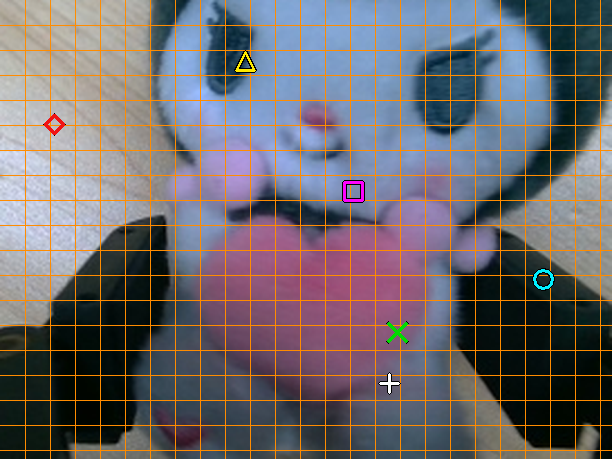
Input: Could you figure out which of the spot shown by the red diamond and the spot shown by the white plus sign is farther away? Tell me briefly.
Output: The spot shown by the red diamond.
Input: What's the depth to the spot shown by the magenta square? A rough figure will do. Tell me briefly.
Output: Somewhere near 7 centimeters.
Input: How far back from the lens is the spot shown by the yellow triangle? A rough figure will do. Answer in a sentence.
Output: It's 7 centimeters away.
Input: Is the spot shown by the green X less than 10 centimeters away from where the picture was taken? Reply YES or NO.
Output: YES
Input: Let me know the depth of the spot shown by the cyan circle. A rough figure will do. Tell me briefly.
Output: 8 centimeters, roughly.
